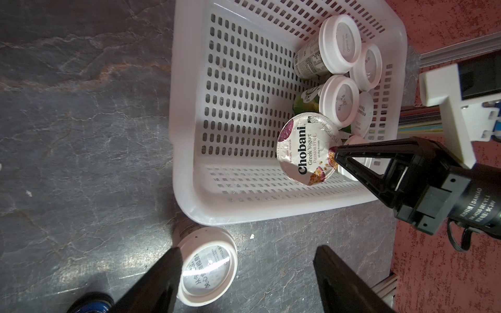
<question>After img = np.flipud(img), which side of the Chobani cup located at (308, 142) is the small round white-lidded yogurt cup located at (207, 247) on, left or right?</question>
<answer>Left.</answer>
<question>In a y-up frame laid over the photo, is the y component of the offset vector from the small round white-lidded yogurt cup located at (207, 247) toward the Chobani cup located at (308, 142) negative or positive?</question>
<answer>Positive.</answer>
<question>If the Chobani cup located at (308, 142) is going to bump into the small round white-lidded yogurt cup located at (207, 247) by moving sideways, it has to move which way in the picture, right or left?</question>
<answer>Left.</answer>
